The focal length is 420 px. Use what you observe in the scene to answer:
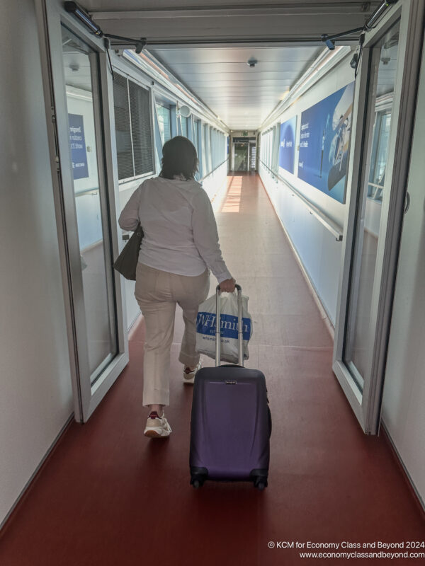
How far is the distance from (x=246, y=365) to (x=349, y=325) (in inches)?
33.9

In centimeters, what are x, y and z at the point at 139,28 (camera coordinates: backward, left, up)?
(-246, 43, 148)

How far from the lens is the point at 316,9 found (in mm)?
2322

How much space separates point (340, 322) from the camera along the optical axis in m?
3.14

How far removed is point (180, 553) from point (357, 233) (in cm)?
220

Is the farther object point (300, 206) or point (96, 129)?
point (300, 206)

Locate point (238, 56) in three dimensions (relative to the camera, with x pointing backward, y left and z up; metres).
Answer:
(-4.19, -0.26, 2.24)

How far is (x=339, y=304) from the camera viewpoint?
3.13 metres

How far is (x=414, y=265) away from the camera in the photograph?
2.16m

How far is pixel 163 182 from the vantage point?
226 centimetres

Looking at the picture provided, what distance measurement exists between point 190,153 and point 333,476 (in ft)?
6.12

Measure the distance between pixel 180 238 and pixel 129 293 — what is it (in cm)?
198

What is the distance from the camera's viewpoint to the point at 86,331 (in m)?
2.50

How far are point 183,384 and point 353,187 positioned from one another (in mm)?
1816

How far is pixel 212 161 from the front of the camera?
15.6 metres

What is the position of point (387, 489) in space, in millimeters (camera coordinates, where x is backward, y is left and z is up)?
(-2127, -882, -1042)

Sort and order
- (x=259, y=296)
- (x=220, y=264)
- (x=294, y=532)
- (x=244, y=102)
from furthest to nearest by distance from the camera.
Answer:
(x=244, y=102), (x=259, y=296), (x=220, y=264), (x=294, y=532)

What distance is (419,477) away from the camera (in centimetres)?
202

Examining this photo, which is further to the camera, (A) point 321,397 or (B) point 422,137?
(A) point 321,397

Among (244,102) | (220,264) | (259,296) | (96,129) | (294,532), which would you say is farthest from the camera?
(244,102)

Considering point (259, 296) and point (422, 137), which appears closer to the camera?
point (422, 137)

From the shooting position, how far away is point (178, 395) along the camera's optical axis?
2957 mm

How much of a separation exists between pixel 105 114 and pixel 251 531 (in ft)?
8.41
